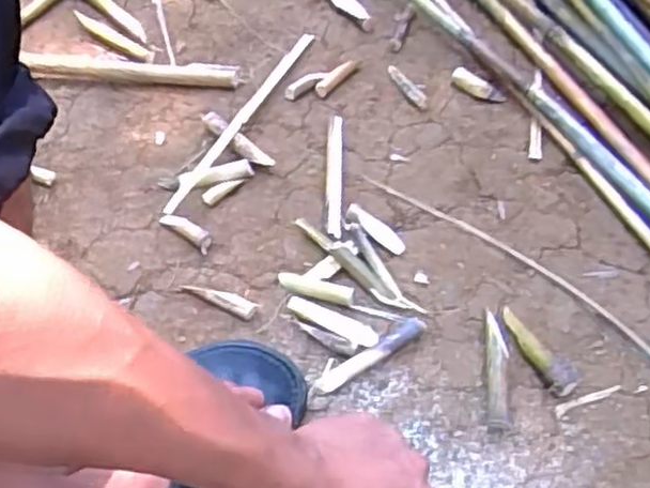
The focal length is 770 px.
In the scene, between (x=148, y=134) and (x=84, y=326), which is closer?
(x=84, y=326)

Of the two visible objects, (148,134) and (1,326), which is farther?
(148,134)

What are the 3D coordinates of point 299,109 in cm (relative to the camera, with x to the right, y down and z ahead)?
(-2.5, -13.3, 76.1)

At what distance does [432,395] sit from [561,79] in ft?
1.17

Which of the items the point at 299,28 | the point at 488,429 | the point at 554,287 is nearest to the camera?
the point at 488,429

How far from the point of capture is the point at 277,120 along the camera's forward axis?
754mm

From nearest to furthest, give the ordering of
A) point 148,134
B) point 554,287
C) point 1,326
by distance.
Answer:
point 1,326 → point 554,287 → point 148,134

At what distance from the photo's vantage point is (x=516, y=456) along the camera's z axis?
56.5cm

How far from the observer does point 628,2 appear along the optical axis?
2.428 feet

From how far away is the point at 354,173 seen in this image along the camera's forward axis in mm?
713

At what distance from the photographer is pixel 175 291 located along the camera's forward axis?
0.65 metres

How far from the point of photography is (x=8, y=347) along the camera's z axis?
0.29 metres

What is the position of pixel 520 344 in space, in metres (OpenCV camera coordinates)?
(0.152, 0.078, 0.602)

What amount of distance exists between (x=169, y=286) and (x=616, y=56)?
1.529 feet

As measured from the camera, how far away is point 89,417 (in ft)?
1.06

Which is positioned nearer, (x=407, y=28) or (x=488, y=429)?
(x=488, y=429)

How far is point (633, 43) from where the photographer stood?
723 mm

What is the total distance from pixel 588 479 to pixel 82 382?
1.292ft

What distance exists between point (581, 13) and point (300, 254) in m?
0.38

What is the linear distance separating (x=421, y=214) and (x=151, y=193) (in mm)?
248

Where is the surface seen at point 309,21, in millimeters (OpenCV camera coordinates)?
(-17, -242, 837)

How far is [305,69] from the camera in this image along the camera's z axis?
790 mm

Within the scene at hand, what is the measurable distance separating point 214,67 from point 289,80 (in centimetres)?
7.9
